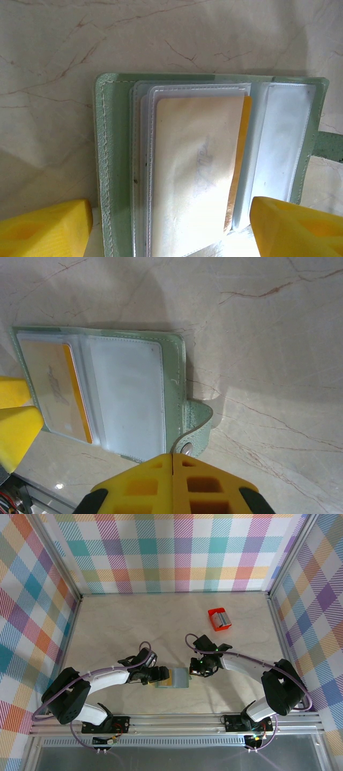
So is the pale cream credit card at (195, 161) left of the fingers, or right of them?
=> right
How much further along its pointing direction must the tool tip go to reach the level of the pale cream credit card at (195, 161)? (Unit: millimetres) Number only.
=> 14
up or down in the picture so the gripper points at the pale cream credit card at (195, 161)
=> up
